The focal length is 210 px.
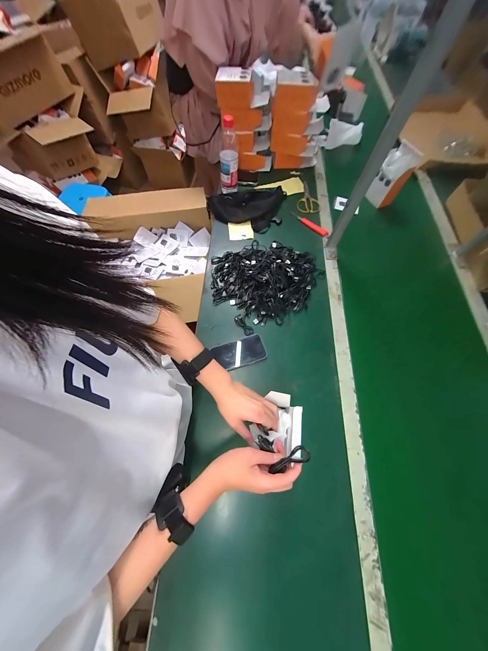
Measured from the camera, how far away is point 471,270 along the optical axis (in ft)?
2.176

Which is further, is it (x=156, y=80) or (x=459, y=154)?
(x=156, y=80)

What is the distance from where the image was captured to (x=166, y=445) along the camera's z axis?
1.007ft

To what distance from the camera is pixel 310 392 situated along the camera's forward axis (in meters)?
0.536

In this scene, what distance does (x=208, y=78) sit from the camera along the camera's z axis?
28.90 inches

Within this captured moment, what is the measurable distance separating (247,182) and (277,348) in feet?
2.315

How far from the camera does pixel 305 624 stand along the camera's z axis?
1.301 ft

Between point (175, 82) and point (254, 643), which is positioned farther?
point (175, 82)

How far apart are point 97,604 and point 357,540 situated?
0.472 meters

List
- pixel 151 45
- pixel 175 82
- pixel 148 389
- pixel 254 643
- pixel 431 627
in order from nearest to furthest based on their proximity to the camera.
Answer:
pixel 148 389
pixel 254 643
pixel 431 627
pixel 175 82
pixel 151 45

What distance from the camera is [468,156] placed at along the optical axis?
0.923 m

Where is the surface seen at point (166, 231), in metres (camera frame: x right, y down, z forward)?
(-0.337, -0.407, 0.909)

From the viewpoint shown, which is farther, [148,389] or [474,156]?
[474,156]

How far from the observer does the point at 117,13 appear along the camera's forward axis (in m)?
1.057

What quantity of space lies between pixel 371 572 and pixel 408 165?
3.609 feet

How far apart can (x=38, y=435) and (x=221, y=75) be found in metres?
0.983

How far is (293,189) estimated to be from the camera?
0.839 metres

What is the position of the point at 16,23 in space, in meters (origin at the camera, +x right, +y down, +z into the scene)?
(-1.120, -1.485, 1.028)

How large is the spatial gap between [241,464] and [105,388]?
224 mm

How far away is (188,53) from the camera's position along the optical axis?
0.689m

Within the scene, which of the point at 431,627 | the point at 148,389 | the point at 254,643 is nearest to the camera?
the point at 148,389

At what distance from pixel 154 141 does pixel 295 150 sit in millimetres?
1390

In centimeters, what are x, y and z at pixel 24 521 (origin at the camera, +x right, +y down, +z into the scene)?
(-15.9, 14.2, 15.1)
